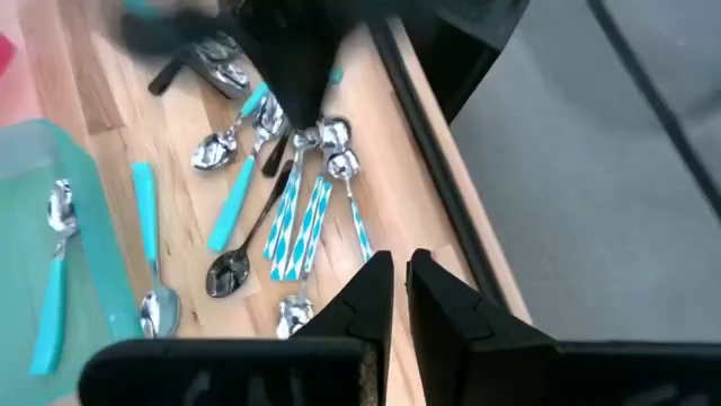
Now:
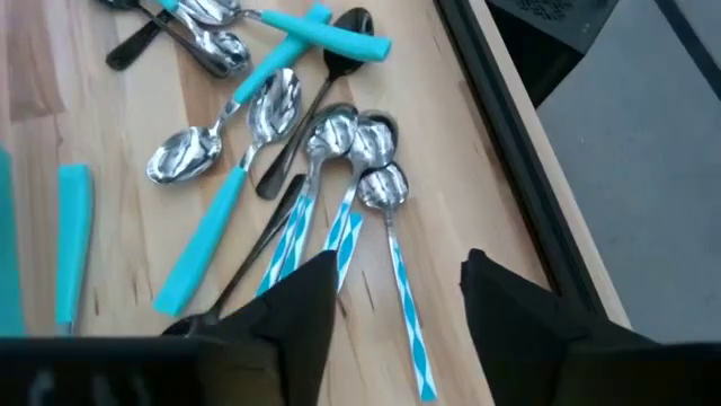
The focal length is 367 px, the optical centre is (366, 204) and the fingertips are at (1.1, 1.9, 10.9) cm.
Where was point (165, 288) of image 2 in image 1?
[210, 236]
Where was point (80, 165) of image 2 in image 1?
[144, 162]
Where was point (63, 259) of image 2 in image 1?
[144, 223]
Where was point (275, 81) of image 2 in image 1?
[268, 100]
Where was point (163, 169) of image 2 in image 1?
[205, 161]
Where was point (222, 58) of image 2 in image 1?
[233, 86]
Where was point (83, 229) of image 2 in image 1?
[153, 204]
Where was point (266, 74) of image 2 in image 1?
[262, 95]
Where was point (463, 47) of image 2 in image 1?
[392, 71]
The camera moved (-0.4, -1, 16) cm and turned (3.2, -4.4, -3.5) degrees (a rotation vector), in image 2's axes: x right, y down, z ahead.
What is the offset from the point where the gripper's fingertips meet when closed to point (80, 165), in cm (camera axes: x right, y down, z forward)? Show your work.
In image 1: (144, 162)
Lens distortion: small
Without the rotation = (144, 162) rotated by (-3.2, 4.4, 3.5) degrees = (184, 172)
Disparity in x = 184 - 80 = 104 px
Pixels from centre = 184 - 366 = -182 px
Depth = (focal length * move right - pixels from centre * move ahead) / disparity = (367 * (-0.4) - (-182) * 16) / 104 = (-146.8 - (-2912)) / 104 = 2765.2 / 104 = 26.6 cm
Right of the camera ≈ -21.0 cm
Down from the camera ≈ -2.9 cm
Offset = (right, down, depth) - fingertips = (-21.0, -2.9, 26.6) - (1.1, 1.9, 10.9) = (-22.1, -4.8, 15.7) cm
Would the fingertips close on that exact spot? no
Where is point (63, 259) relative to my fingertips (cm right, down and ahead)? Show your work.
In image 1: (144, 223)
Lens distortion: small
Without the rotation = (144, 223) rotated by (-3.2, 4.4, 3.5) degrees = (179, 230)
Disparity in x = 179 - 63 = 116 px
Pixels from centre = 179 - 366 = -187 px
Depth = (focal length * move right - pixels from centre * move ahead) / disparity = (367 * (-0.4) - (-187) * 16) / 116 = (-146.8 - (-2992)) / 116 = 2845.2 / 116 = 24.5 cm
Right of the camera ≈ -20.5 cm
Down from the camera ≈ 3.8 cm
Offset = (right, down, depth) - fingertips = (-20.5, 3.8, 24.5) - (1.1, 1.9, 10.9) = (-21.6, 1.9, 13.6) cm
Would the fingertips close on that exact spot? no
